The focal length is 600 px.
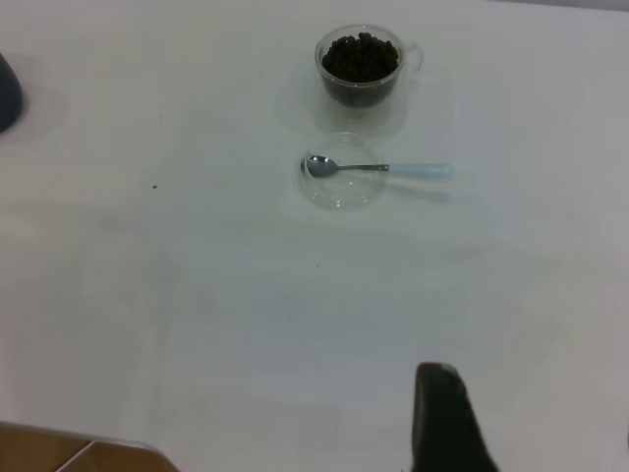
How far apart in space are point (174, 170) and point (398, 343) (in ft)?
0.928

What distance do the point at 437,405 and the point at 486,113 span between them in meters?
0.571

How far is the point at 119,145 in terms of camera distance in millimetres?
625

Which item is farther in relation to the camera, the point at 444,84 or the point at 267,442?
the point at 444,84

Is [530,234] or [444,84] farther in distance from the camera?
[444,84]

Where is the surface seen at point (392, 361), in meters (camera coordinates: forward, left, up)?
(0.492, -0.069, -0.099)

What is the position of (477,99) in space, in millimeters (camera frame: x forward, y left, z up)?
(638, -178, 150)

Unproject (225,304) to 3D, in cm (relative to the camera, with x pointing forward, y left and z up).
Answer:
(52.5, 7.3, -5.5)

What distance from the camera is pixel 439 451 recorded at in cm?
9.2

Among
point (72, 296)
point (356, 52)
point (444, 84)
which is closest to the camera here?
point (72, 296)

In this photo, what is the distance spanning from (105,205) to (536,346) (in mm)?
413

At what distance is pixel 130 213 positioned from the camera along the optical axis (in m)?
0.579

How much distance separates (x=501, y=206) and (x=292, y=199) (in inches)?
7.82

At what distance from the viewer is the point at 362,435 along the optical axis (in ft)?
1.517

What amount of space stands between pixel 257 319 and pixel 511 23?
46.2 centimetres

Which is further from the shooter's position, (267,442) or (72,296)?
(72,296)

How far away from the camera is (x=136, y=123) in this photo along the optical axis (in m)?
0.641

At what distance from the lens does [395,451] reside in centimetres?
45.5

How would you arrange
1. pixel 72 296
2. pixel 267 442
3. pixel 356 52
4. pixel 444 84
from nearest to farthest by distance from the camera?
pixel 267 442, pixel 72 296, pixel 356 52, pixel 444 84

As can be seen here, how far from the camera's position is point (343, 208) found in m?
0.572

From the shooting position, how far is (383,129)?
0.623m

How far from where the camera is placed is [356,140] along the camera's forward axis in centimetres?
61.6

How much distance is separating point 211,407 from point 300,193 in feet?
0.721
